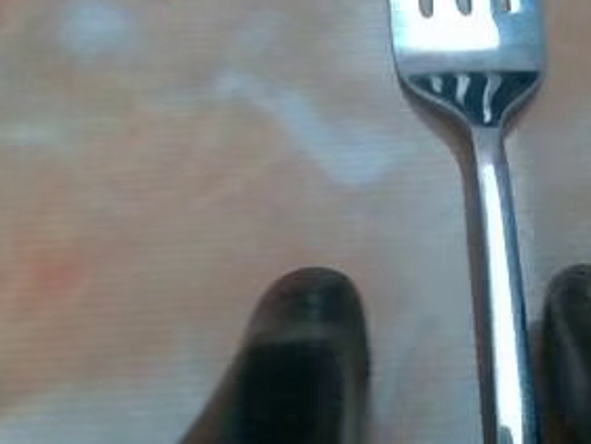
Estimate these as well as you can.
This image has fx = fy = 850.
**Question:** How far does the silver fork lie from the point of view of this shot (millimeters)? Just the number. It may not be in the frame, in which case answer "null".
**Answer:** 124

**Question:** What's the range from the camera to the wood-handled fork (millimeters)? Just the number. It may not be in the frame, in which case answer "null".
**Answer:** null

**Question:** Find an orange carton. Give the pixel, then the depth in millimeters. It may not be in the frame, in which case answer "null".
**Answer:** null

